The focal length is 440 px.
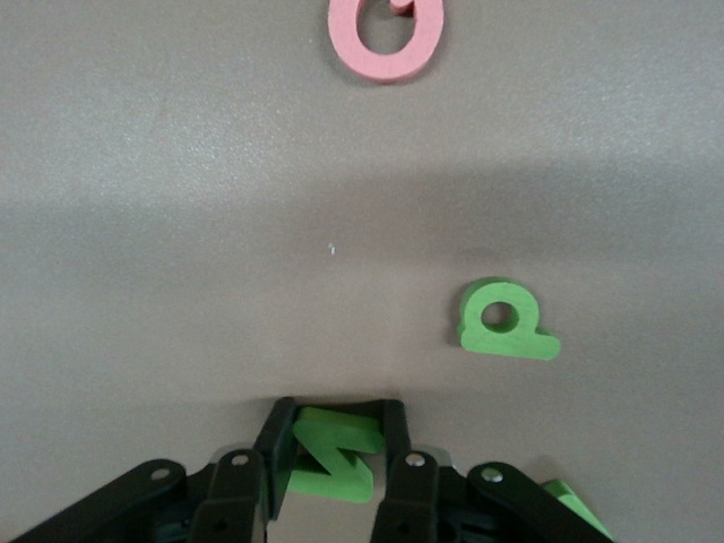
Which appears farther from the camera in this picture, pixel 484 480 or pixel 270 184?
pixel 270 184

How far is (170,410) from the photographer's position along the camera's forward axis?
16.1cm

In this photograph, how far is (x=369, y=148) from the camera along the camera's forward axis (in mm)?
139

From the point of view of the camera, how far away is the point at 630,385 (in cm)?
15.2

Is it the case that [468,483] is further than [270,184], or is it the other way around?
[270,184]

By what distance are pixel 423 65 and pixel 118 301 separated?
0.128 metres

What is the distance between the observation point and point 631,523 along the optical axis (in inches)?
6.43

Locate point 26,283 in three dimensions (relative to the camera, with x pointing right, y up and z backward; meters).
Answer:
(-0.119, -0.003, -0.153)

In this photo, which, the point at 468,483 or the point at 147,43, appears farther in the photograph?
the point at 147,43

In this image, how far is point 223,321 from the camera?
0.502ft

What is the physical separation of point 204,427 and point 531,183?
143mm

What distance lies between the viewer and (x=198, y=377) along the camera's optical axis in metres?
0.158

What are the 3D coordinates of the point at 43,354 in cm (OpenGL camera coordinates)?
(-11.7, -2.9, -15.8)

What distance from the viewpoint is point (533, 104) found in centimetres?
13.4

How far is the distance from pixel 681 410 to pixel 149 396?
0.191 meters

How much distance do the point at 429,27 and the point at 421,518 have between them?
0.411 ft

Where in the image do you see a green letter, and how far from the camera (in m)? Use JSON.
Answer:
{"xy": [329, 456], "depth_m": 0.154}

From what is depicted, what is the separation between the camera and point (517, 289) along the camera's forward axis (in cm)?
13.9
